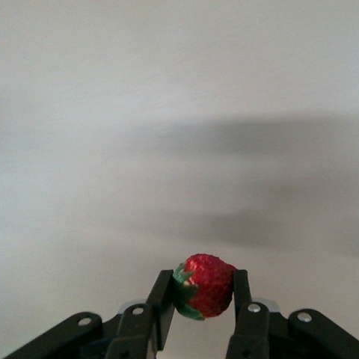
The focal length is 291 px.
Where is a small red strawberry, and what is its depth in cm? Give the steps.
Pixel: (203, 284)
Edges: (198, 319), (207, 254)
Apparent size = √((207 - 198)² + (319 - 254)²) = 66 px
Actual size ≈ 3.2 cm
Distance = focal length × actual size / apparent size = 291 × 3.2 / 66 = 14.1 cm
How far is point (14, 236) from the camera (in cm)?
42.8
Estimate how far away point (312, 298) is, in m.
0.257
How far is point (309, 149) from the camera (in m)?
0.231
